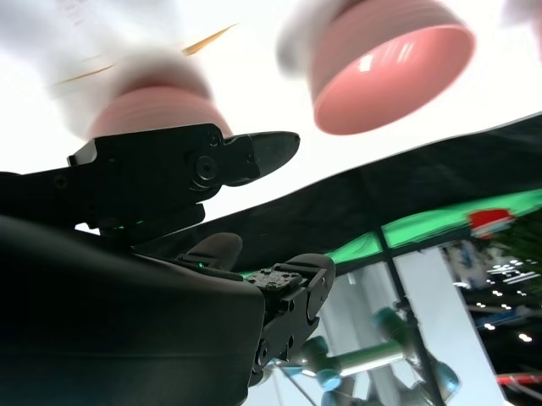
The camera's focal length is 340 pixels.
How far away from the viewer does pixel column 238, row 104 sit?
A) 0.303 metres B) 0.195 metres C) 0.125 metres
-> A)
Along the viewing direction, how far away is pixel column 506, row 85?
A) 0.857 metres B) 0.442 metres
-> B)
Please tell me the depth of pixel column 277, row 151 as seen from the camera.
A) 0.077 metres B) 0.340 metres C) 0.126 metres D) 0.207 metres
-> C)
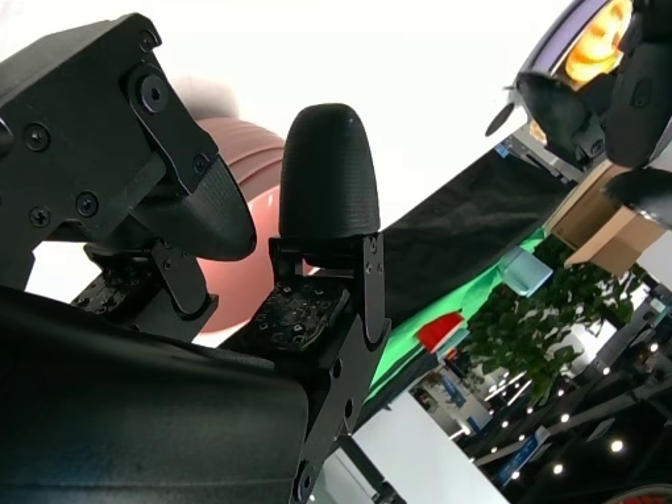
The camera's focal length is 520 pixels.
How far away from the viewer does pixel column 525, row 239 sit?
A) 1.136 metres B) 2.108 metres C) 0.612 metres D) 3.910 metres
-> A)
Along the viewing direction, how far away is pixel column 623, row 286?
A) 2.181 metres B) 4.161 metres
-> B)
Please tell me the depth of pixel column 447, row 62 as seen from the camera.
A) 1.959 metres B) 0.980 metres C) 0.490 metres D) 0.245 metres
-> C)
